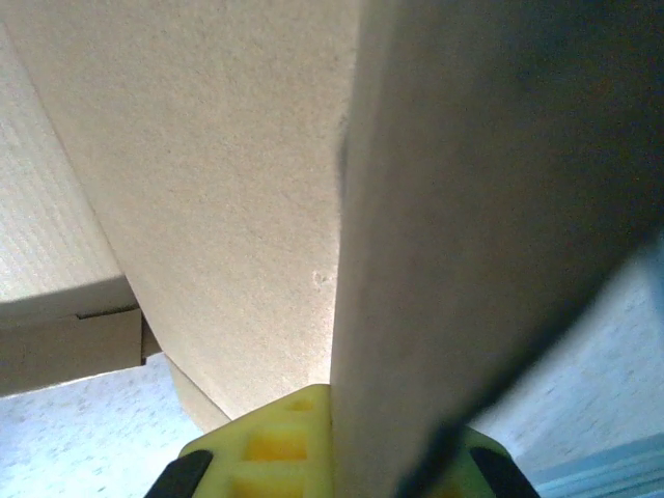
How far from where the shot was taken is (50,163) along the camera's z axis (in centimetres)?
18.0

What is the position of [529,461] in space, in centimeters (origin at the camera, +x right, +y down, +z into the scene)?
(16.3, 17.2, 33.3)

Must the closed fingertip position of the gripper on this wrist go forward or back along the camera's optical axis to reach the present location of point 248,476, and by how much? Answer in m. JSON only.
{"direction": "back", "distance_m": 0.035}

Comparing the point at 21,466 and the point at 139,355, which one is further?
the point at 21,466

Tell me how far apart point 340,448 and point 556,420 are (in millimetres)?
340

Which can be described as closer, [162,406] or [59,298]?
[59,298]

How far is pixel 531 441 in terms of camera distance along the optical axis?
1.088ft

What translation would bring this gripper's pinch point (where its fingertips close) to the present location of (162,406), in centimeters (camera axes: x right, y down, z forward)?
(-14.4, 9.3, 24.2)

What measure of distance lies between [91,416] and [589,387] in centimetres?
41.2

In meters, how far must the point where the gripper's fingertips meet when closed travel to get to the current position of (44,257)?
0.272

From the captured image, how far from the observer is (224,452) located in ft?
0.204

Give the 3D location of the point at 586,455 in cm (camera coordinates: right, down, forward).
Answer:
(21.0, 16.8, 33.3)

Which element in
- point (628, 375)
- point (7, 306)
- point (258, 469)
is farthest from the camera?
point (628, 375)

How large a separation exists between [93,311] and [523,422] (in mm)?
354

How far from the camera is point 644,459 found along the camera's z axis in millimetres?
334

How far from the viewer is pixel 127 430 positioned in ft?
1.108

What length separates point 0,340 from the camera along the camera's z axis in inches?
11.48

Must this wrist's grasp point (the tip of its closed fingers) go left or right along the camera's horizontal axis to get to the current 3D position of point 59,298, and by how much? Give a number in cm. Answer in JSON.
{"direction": "left", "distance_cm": 20.1}

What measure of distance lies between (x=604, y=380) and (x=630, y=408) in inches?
1.28

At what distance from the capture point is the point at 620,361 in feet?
1.065

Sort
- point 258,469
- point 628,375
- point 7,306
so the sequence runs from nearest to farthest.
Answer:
point 258,469 → point 7,306 → point 628,375

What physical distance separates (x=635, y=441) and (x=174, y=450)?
383 millimetres

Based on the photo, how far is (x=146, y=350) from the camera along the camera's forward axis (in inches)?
12.30

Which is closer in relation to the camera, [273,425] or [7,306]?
[273,425]

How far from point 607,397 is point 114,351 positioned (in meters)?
0.388

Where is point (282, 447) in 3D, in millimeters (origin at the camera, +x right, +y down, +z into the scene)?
(-9, 35, 72)

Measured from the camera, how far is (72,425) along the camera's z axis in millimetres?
338
